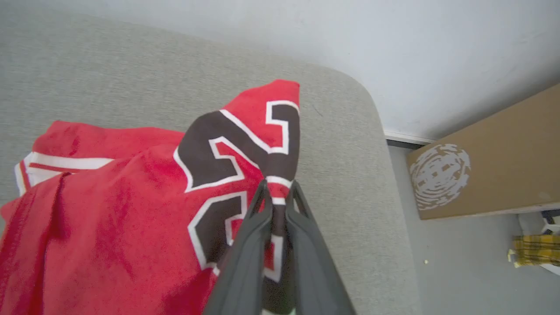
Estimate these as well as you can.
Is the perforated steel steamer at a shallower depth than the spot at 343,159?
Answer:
No perforated steel steamer visible.
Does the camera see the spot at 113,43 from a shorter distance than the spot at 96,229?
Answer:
No.
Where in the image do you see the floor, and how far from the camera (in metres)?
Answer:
459,263, 0.710m
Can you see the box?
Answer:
Yes.
